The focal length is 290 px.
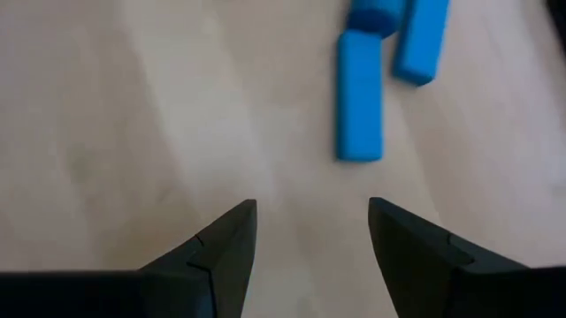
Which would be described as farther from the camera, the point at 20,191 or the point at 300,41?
the point at 300,41

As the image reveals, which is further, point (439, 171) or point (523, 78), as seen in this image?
point (523, 78)

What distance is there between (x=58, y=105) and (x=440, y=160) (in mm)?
222

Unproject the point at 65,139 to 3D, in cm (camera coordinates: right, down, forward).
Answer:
(-10.8, -1.0, 14.0)

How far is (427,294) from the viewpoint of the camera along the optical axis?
2.71 inches

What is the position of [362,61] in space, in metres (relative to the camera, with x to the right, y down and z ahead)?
(0.045, -0.058, 0.167)

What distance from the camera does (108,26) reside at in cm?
14.9

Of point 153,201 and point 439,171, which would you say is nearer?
point 153,201

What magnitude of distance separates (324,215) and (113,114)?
125 millimetres

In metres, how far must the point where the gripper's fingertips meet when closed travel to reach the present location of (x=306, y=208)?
0.056

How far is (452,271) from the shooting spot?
60mm

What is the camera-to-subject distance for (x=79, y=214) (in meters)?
0.138

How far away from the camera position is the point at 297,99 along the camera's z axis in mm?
170

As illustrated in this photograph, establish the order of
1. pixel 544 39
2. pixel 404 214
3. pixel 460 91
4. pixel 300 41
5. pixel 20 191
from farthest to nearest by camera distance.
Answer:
pixel 544 39, pixel 460 91, pixel 300 41, pixel 20 191, pixel 404 214

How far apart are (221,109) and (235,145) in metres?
0.022

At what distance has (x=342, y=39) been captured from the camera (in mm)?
170

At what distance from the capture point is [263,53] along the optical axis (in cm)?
16.8

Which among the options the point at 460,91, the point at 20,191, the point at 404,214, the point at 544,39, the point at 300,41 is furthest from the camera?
the point at 544,39

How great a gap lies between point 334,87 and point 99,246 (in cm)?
15.3

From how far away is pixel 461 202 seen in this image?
18.9cm

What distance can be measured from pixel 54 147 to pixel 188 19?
0.095 m

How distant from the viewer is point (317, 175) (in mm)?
168

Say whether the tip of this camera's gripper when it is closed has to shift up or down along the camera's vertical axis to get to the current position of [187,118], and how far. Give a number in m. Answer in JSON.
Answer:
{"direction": "up", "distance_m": 0.041}

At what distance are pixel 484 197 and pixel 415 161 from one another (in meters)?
0.058

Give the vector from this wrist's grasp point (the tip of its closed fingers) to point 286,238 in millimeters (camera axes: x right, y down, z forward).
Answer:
(-10, 25, 51)

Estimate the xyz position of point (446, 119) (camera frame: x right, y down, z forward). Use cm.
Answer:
(10.9, -2.7, 19.4)

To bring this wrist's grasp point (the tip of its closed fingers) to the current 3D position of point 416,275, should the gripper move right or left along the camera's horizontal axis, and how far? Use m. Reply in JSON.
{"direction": "right", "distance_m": 0.023}
